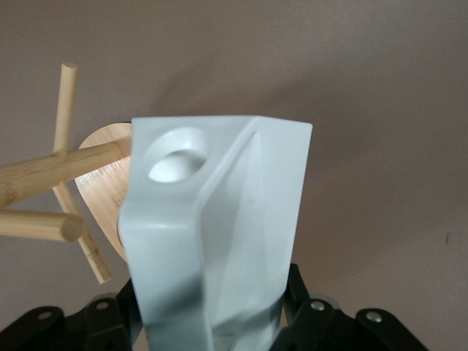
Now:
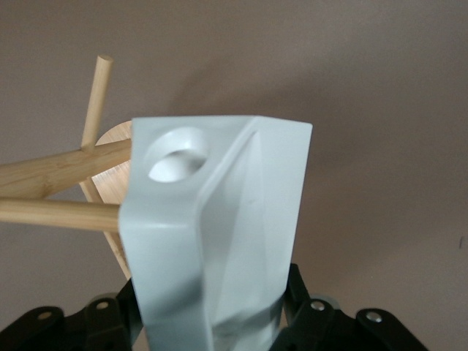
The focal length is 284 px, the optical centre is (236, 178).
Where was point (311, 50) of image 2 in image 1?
[290, 50]
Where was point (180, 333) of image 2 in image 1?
moved
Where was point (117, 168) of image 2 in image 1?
[100, 171]
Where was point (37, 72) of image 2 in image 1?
[18, 77]
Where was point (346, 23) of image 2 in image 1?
[325, 21]
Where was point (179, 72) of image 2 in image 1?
[159, 75]
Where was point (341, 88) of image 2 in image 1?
[322, 87]
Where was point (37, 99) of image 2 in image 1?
[19, 105]
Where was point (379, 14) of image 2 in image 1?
[357, 12]
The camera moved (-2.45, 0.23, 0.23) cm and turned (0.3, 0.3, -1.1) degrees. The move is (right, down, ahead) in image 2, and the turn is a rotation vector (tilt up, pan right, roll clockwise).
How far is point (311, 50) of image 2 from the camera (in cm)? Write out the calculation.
In image 1: (290, 50)
Lens distortion: small
Without the rotation = (290, 50) rotated by (-0.3, -0.3, 1.1) degrees = (291, 53)
Shift in x = 291 − 311 = -20 px
Pixels from centre = 291 − 236 = 55 px
Depth = (focal length × move right − pixels from centre × move ahead) ÷ shift = (284 × (-2.45) − 55 × 0.23) ÷ (-20) = (-695.8 − 12.65) ÷ (-20) = -708.45 ÷ (-20) = 35.4 cm
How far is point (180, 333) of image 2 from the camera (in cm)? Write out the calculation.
In image 1: it moved, so can't triangulate
Depth by eye ≈ 10.5 cm
